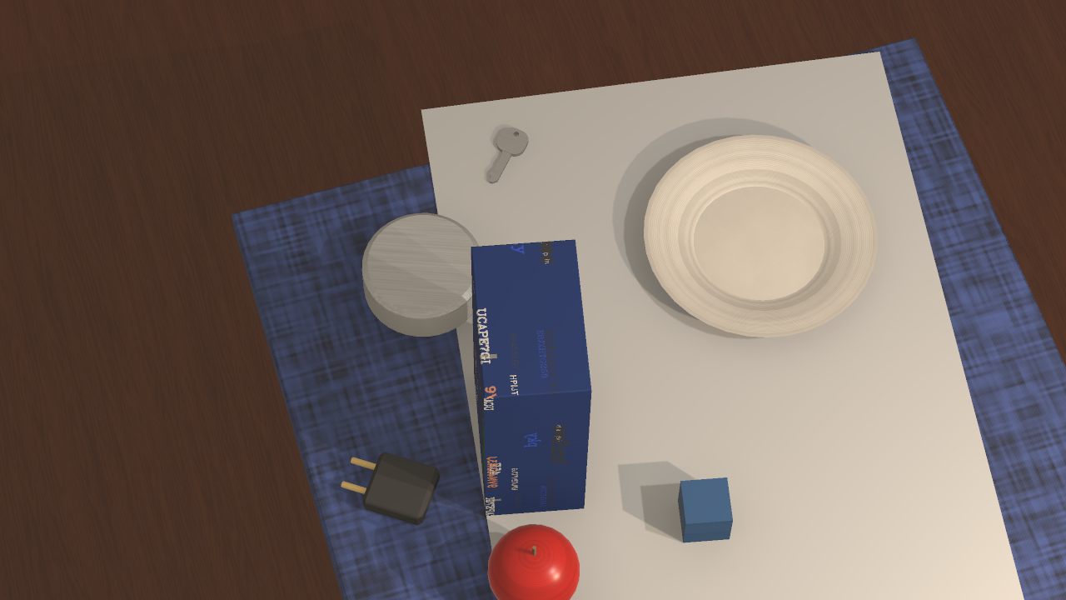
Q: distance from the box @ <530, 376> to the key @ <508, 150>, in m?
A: Around 0.3 m.
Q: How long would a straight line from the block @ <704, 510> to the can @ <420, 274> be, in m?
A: Close to 0.3 m.
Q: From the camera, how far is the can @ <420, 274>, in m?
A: Somewhere near 1.8 m.
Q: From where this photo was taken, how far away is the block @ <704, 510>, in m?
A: 1.7 m or so.
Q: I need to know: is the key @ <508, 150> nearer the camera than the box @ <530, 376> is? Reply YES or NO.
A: NO
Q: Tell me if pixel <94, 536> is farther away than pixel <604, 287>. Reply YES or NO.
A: YES
